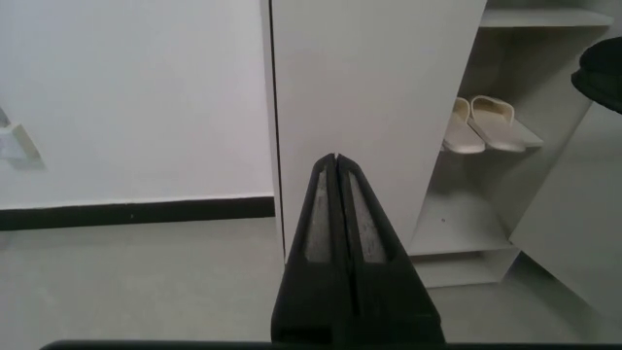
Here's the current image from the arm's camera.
For this image, determine the depth of point 98,295. roughly 0.655 meters
please estimate depth for point 230,33 roughly 0.544 meters
Can you tell me whether point 273,44 or point 160,307 is closer to the camera? point 273,44
what is distance of point 232,17 to the camera roughly 0.530 meters
what is distance of point 277,117 to the camera roughly 0.366 meters
What depth would a depth sensor at the camera report for point 492,265? roughly 0.681 meters
Measure point 273,44 to point 230,33, straight line. roughly 0.274 meters
